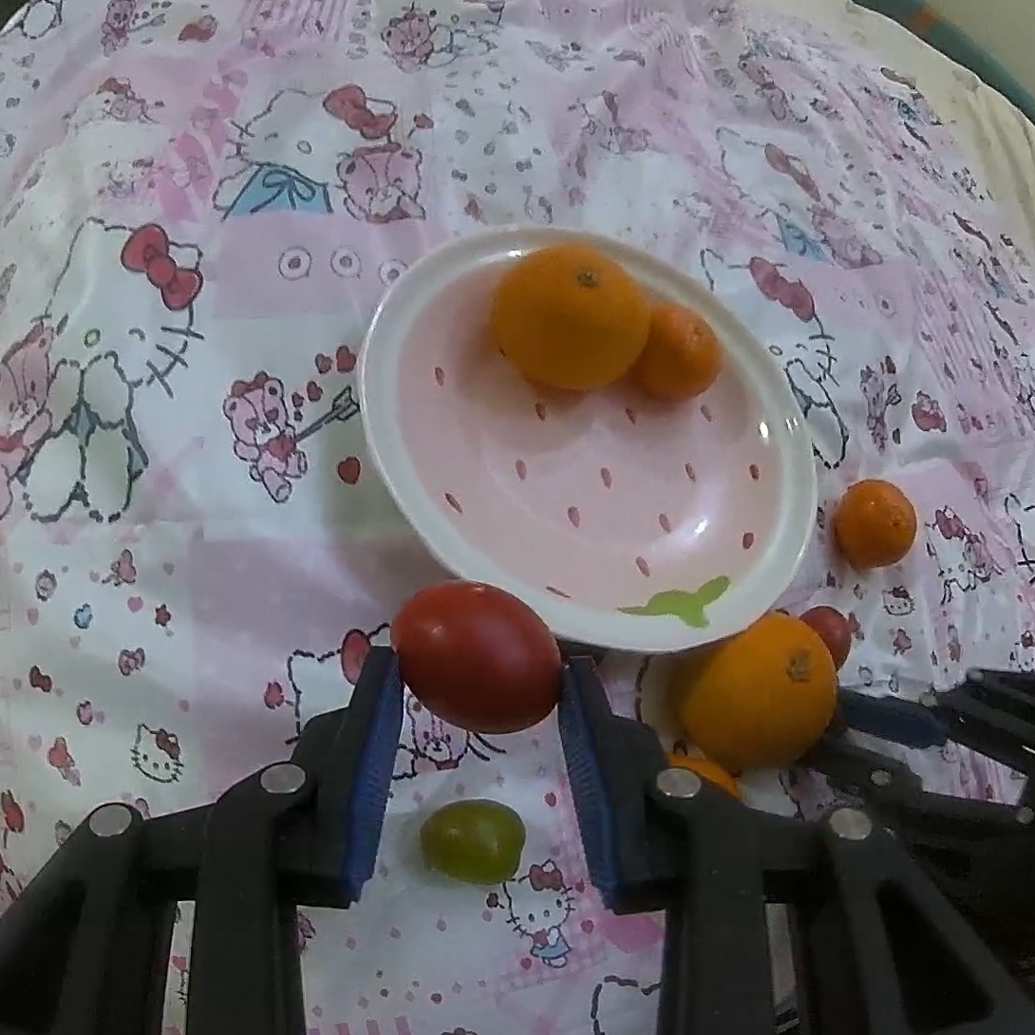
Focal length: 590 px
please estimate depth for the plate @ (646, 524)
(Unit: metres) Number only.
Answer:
0.232
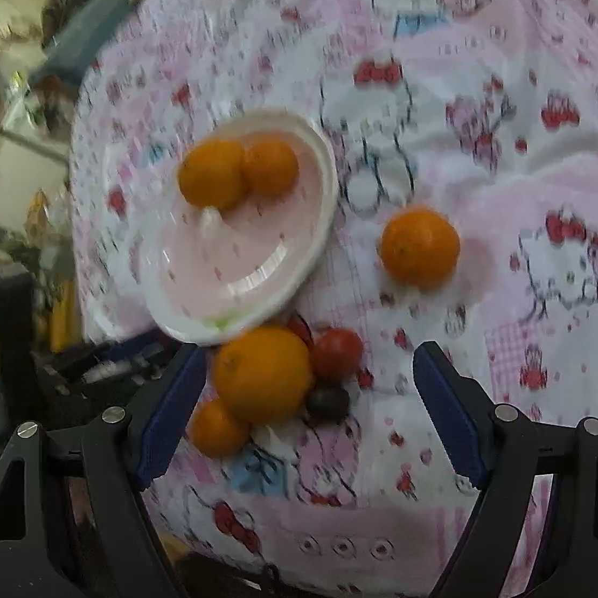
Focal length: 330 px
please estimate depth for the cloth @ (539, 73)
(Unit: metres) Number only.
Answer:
0.157
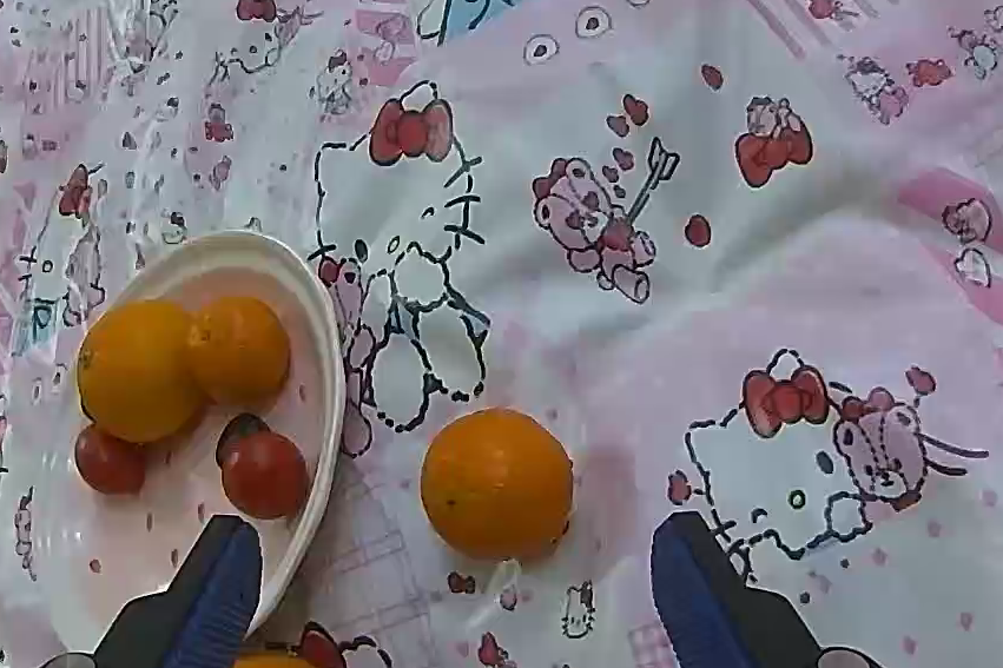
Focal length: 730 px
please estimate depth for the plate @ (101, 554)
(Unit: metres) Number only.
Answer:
0.301
